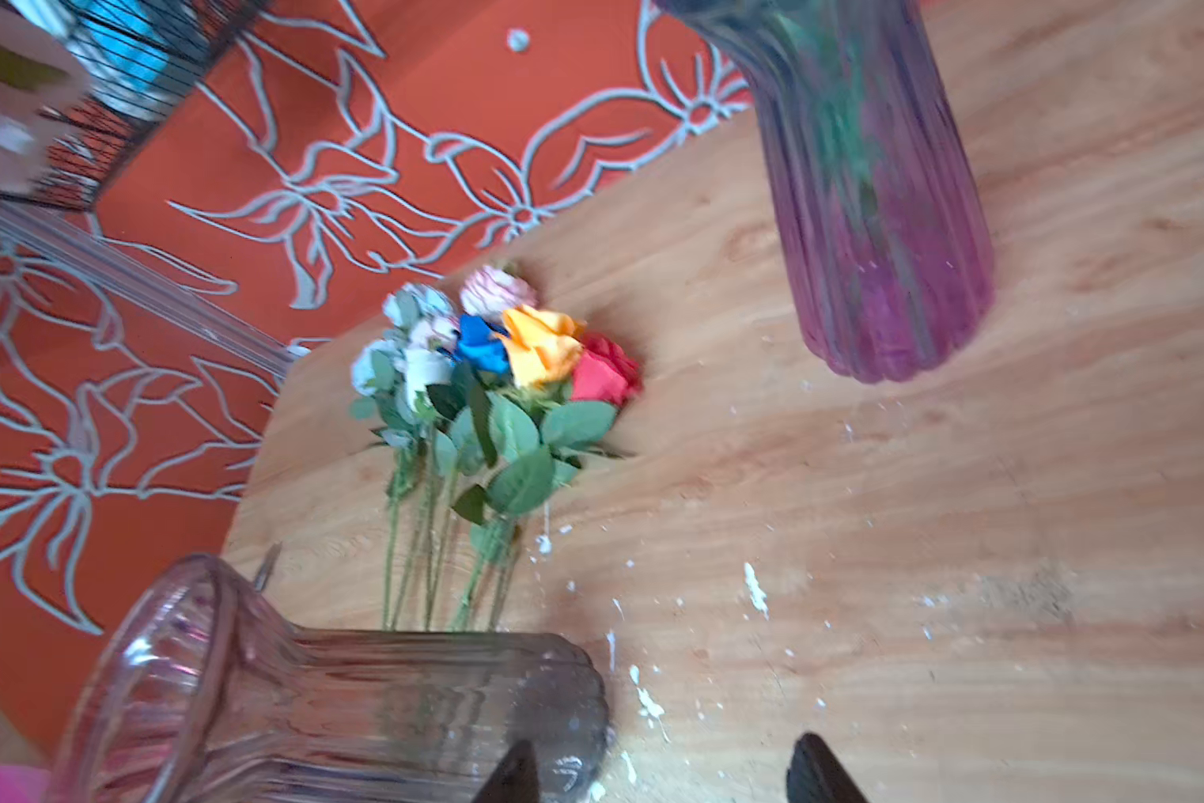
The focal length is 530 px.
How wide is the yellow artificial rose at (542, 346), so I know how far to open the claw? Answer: 5.3 centimeters
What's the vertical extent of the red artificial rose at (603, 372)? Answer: 4.5 centimeters
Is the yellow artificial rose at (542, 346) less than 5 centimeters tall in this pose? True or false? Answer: false
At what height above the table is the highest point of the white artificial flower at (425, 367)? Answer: 7.1 centimeters
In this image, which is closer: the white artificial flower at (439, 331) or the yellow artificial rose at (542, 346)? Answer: the yellow artificial rose
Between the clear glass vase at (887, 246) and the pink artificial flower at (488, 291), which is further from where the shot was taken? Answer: the pink artificial flower
